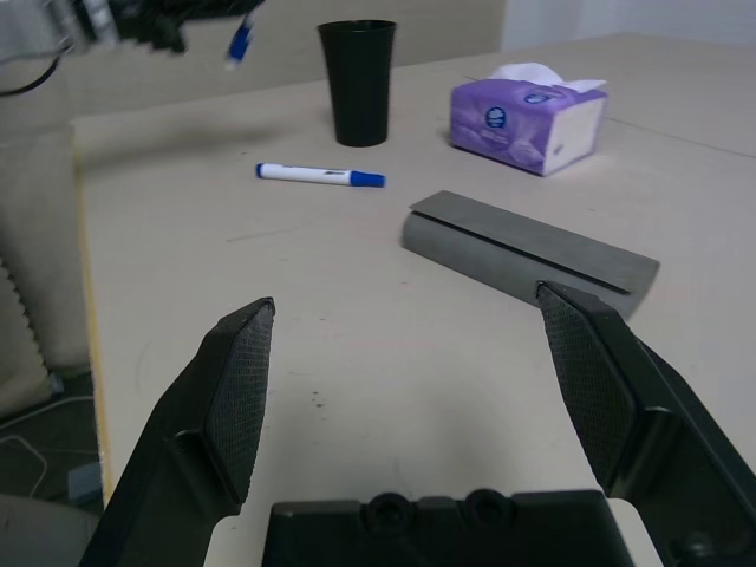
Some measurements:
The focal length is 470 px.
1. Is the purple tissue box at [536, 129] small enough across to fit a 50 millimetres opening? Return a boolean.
false
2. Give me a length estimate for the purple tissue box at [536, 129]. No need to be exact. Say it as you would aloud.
one hundred forty-eight millimetres
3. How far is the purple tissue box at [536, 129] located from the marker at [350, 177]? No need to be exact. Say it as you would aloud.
one hundred seventy-six millimetres
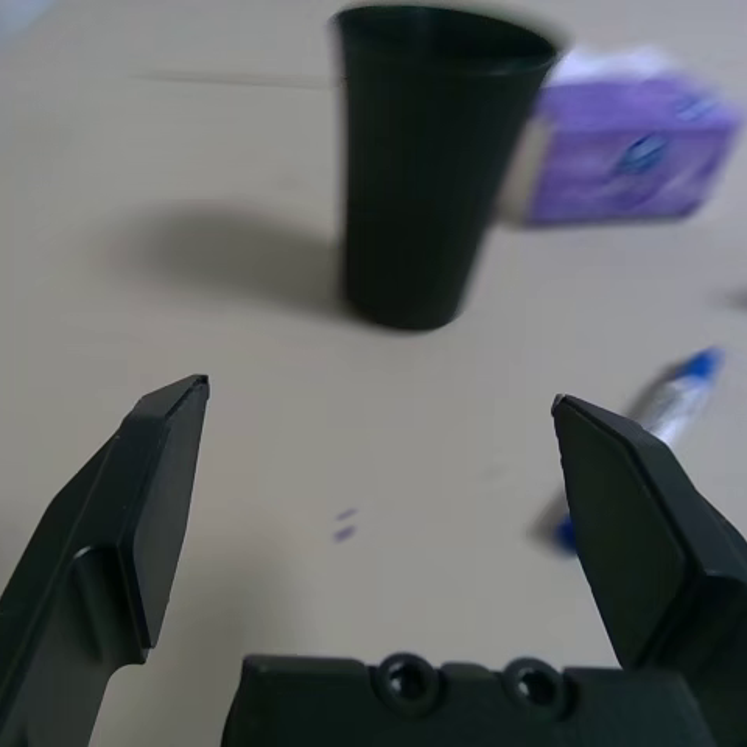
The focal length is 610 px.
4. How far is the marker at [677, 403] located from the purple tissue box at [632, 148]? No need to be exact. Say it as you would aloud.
one hundred sixty-six millimetres
